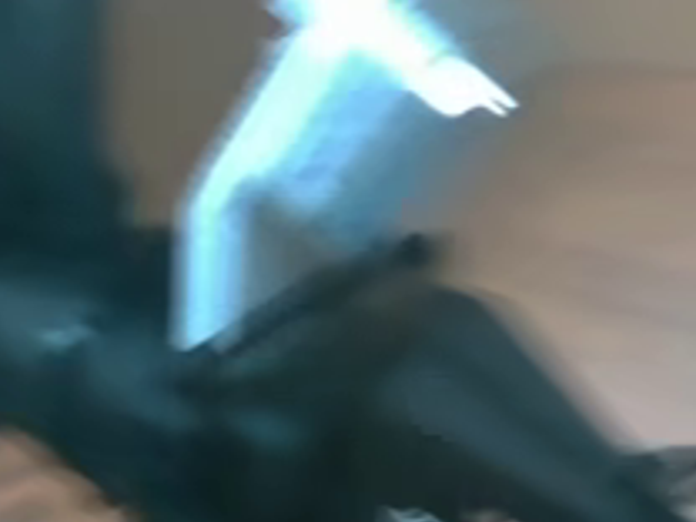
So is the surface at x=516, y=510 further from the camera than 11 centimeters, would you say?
Yes.
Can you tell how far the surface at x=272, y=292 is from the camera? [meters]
Roughly 0.197 meters.
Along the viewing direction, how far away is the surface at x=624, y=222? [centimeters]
That's 76.7 centimeters.
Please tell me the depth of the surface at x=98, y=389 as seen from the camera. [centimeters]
Estimated at 20.3 centimeters.
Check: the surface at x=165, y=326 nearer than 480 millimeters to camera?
Yes.
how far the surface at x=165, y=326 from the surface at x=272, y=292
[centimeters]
About 2.3 centimeters.
